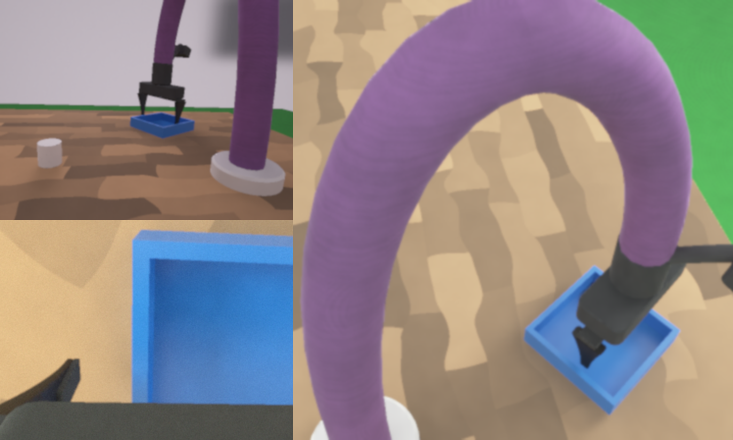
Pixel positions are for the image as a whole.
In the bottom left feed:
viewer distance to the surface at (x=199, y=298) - 17 cm
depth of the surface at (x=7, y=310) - 18 cm
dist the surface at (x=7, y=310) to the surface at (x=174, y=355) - 6 cm
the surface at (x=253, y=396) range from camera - 18 cm
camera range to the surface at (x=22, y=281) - 18 cm
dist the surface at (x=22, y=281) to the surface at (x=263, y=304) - 9 cm
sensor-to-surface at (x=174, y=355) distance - 18 cm
